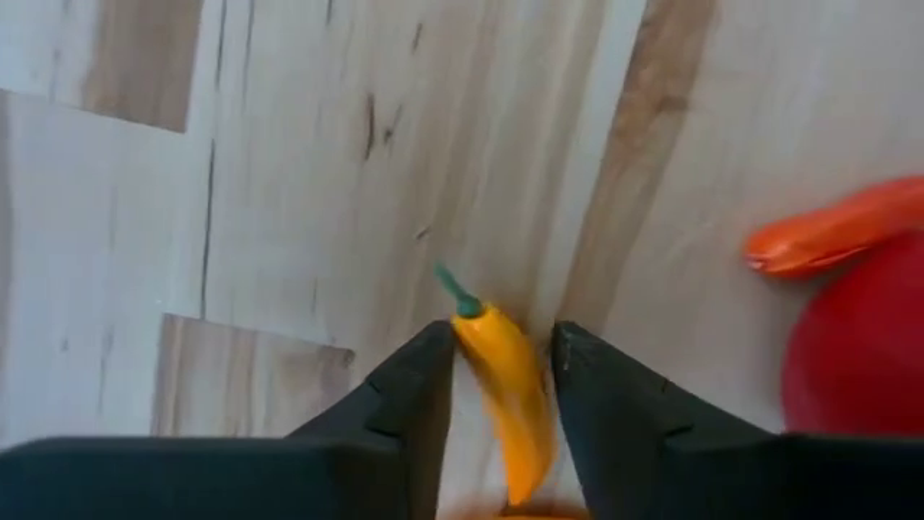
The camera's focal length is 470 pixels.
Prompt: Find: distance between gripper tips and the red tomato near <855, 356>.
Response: about 6.6 cm

